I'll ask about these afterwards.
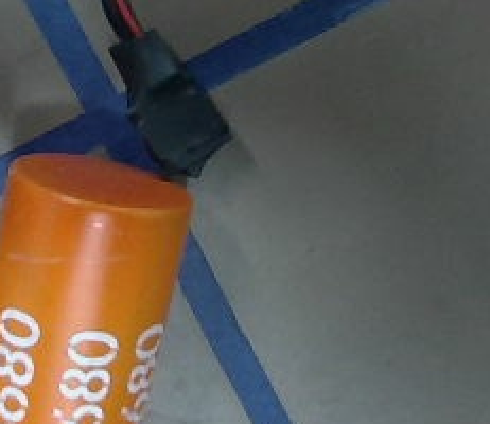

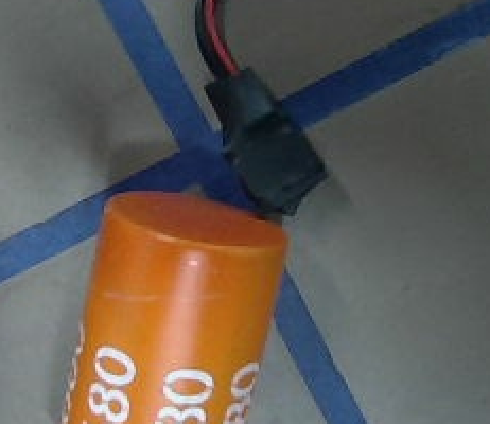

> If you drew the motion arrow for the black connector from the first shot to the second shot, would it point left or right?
Right.
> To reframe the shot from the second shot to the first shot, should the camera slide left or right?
Right.
